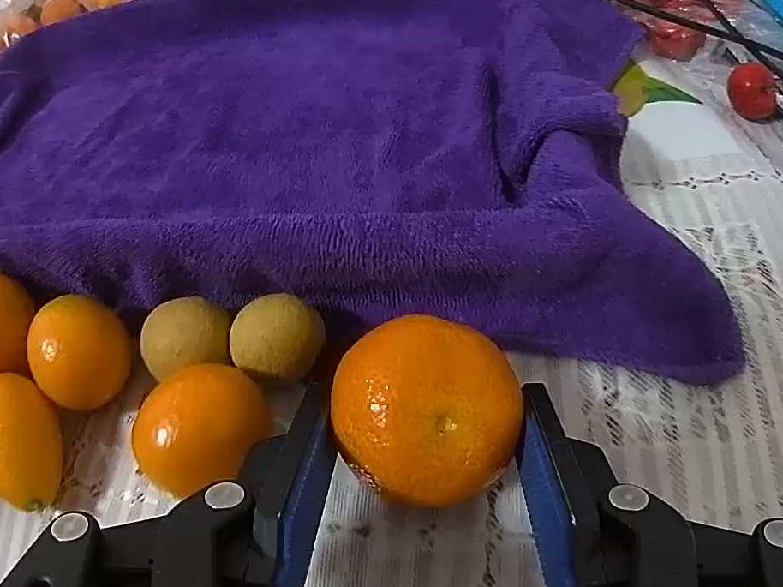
Operator: Find the true width of the orange at <427, 408>. I need it in mm.
Robot: 38
Operator: Find the distance between the orange at <427, 408> and the camera. I need it in mm.
Robot: 95
Operator: In this picture, how far from the camera is the purple towel? I need it in mm.
Robot: 196
